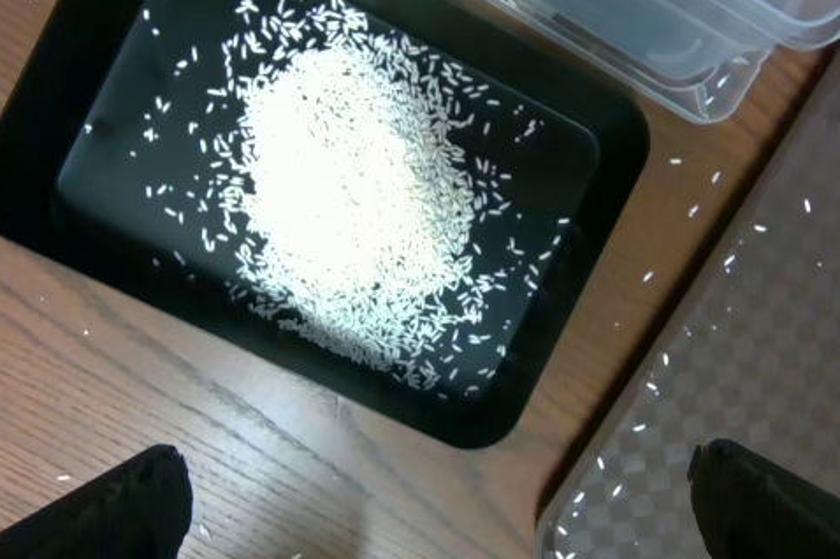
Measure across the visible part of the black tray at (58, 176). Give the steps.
Physical size ≈ 27.9 cm
Edge pixels: (45, 30), (584, 282)
Size in pixels = √((584 - 45)² + (282 - 30)²) = 595 px
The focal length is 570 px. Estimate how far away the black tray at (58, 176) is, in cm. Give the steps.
Depth = focal length · physical size / size in pixels = 570 · 27.9 / 595 = 26.7 cm
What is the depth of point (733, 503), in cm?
8.0
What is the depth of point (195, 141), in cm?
29.1
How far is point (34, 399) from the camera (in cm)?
29.4
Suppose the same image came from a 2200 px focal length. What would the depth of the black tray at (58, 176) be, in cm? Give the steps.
Depth = focal length · physical size / size in pixels = 2200 · 27.9 / 595 = 103.2 cm
